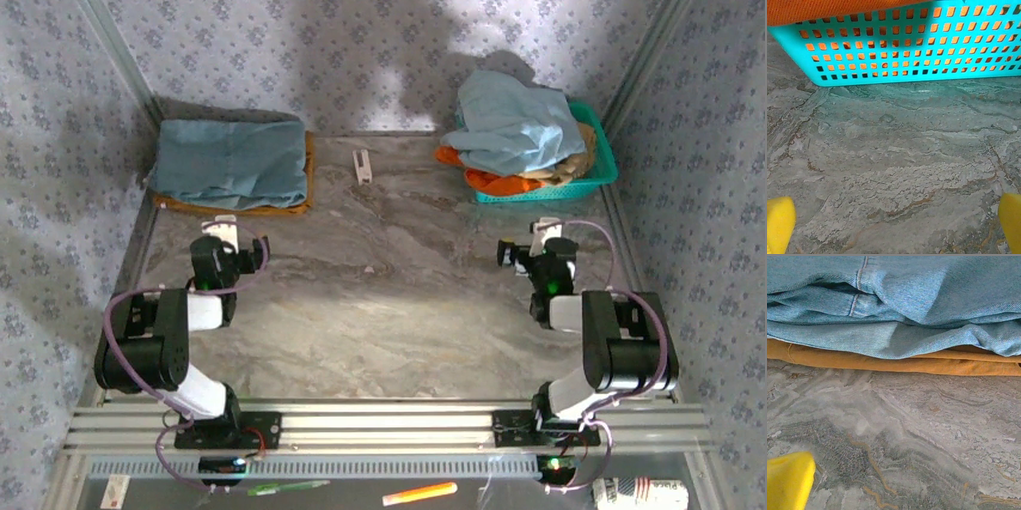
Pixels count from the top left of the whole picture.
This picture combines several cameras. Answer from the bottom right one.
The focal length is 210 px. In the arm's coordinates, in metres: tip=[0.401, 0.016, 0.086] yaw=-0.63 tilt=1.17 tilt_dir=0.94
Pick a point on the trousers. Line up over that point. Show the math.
Trousers: pixel (915, 303)
Going straight down, the gripper lands at: (915, 497)
Gap right in the image: about 0.000 m
Gap up in the image: about 0.136 m
Image right, in the arm's axes = (cos(yaw), sin(yaw)) = (cos(-0.63), sin(-0.63)) = (0.808, -0.589)
Image up, in the arm's axes = (-sin(yaw), cos(yaw)) = (0.589, 0.808)
Move = gap right * image right + gap up * image up = 0.000 * (0.808, -0.589) + 0.136 * (0.589, 0.808) = (0.080, 0.110) m
Goal = tip + move = (0.401, 0.016) + (0.080, 0.110) = (0.481, 0.126) m
Length of the move = sqrt(0.080^2 + 0.110^2) = 0.136 m
Lined up before the move (within 0.02 m)? 0.136 >= 0.02, so no
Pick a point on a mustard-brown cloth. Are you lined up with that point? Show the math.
Mustard-brown cloth: pixel (900, 361)
Going straight down, the gripper lands at: (915, 497)
Gap right in the image: about -0.014 m
Gap up in the image: about 0.113 m
Image right, in the arm's axes = (cos(yaw), sin(yaw)) = (cos(-0.63), sin(-0.63)) = (0.808, -0.589)
Image up, in the arm's axes = (-sin(yaw), cos(yaw)) = (0.589, 0.808)
Move = gap right * image right + gap up * image up = -0.014 * (0.808, -0.589) + 0.113 * (0.589, 0.808) = (0.055, 0.100) m
Goal = tip + move = (0.401, 0.016) + (0.055, 0.100) = (0.456, 0.116) m
Length of the move = sqrt(0.055^2 + 0.100^2) = 0.114 m
Lined up (within 0.02 m)? 0.114 >= 0.02, so no
